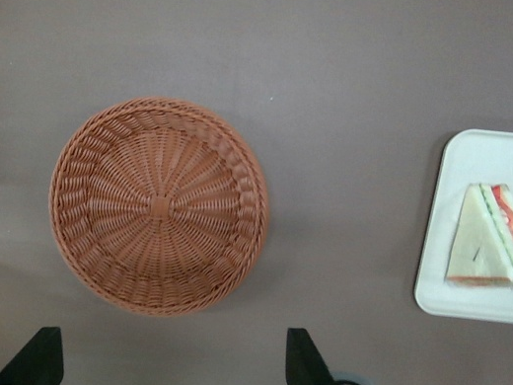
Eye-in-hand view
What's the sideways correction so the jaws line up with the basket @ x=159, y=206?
5.2 cm left
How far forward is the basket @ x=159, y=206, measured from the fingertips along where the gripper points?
38.8 cm
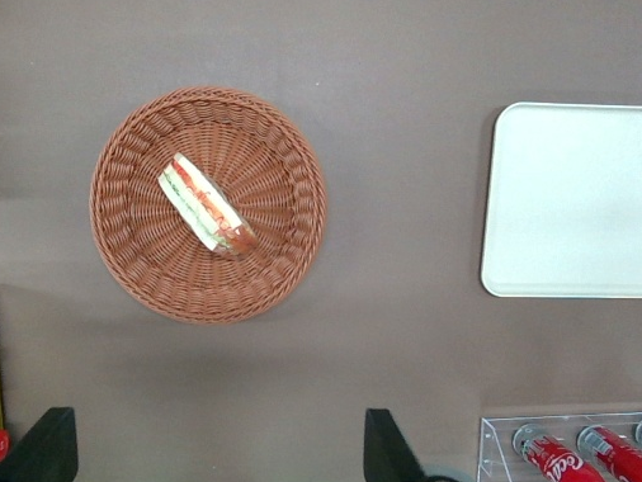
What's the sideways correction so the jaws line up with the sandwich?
5.0 cm left
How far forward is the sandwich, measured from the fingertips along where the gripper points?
41.4 cm
